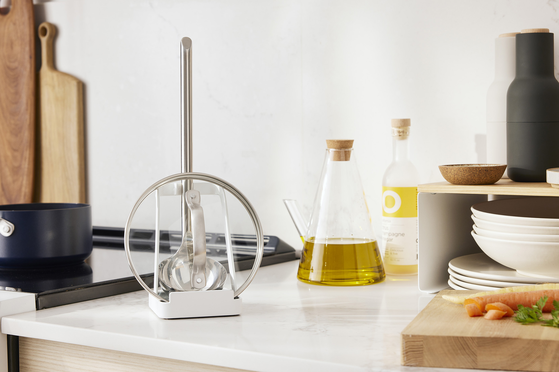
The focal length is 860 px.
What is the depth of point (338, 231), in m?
1.218
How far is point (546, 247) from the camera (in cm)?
102.8
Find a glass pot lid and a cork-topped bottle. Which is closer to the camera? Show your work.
Glass pot lid: at (192, 236), depth: about 104.5 cm
Cork-topped bottle: at (400, 206), depth: about 124.1 cm
Comparison: 104.5 < 124.1
Answer: glass pot lid
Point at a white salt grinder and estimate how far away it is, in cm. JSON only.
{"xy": [500, 98], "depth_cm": 123.3}
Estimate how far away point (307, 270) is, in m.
1.220
